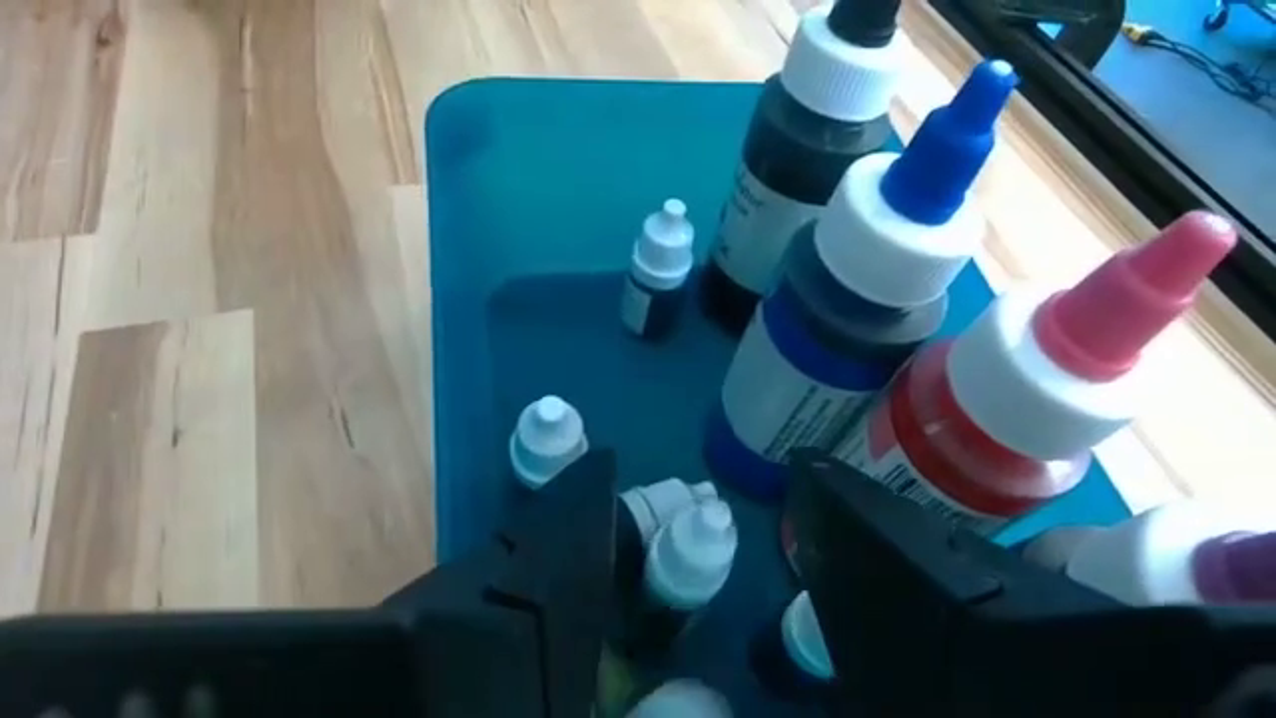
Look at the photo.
Measure the straight-line distance from the teal tray @ (561, 156) to the bottle @ (848, 316).
1) 0.5 inches
2) 4.0 inches
3) 1.0 inches
4) 2.0 inches
-> 2
Measure the width of the cap @ (928, 180) from the image.
-> 0.5 inches.
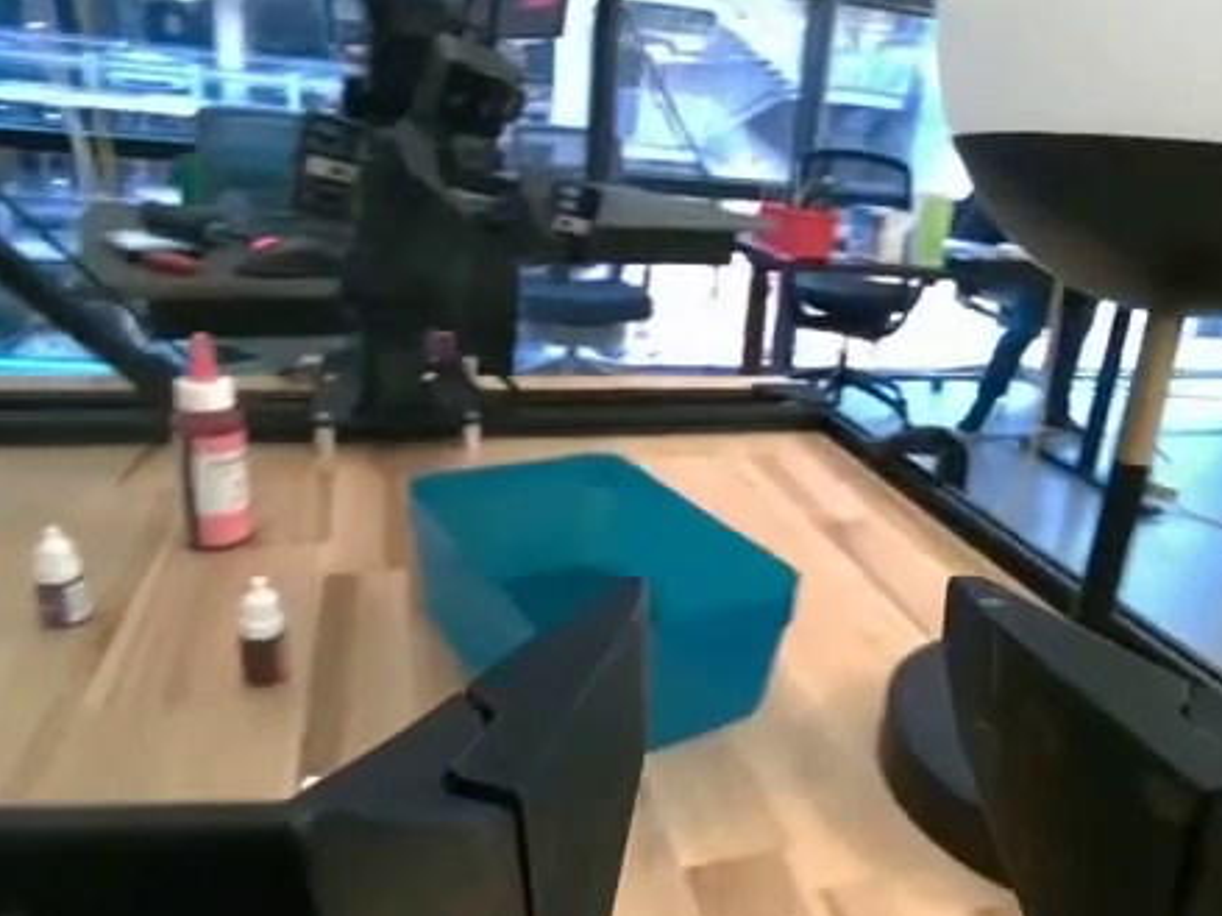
Measure the straight-line distance from the white cap @ (257, 616) to the bottle @ (210, 416).
1) 2.7 inches
2) 4.1 inches
3) 6.2 inches
4) 9.4 inches
-> 3
